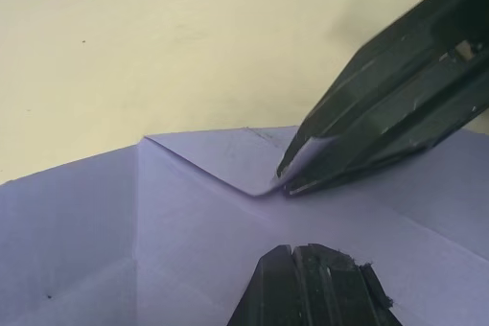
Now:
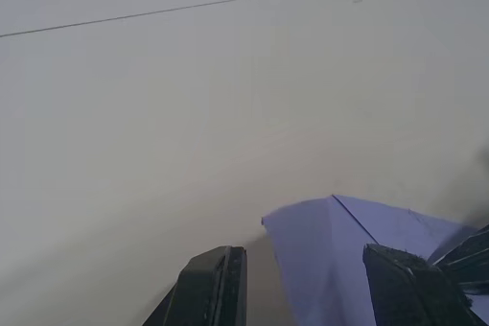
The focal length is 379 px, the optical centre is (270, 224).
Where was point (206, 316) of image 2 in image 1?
on the gripper
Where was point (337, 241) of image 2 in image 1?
[185, 182]
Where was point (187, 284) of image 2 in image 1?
on the gripper
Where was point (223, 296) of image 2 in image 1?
on the gripper
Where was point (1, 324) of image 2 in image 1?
out of view
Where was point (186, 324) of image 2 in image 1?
on the gripper
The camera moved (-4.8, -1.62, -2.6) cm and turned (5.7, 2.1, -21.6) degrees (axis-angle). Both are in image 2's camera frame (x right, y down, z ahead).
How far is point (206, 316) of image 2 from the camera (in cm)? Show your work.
Same point in image 1: it moves with the camera, so can't triangulate
Depth by eye ≈ 6.3 cm
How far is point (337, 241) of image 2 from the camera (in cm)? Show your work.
Same point in image 1: (185, 182)
Lens distortion: small
With the camera's turn undone = (185, 182) rotated by (-5.7, -2.1, 21.6) degrees = (186, 188)
Disparity in x = 186 - 337 = -151 px
Pixels from centre = 186 - 270 = -84 px
Depth = (focal length · move right - pixels from centre · move ahead) / disparity = (379 · (-4.8) - (-84) · (-2.6)) / (-151) = (-1819.2 - 218.4) / (-151) = -2037.6 / (-151) = 13.5 cm
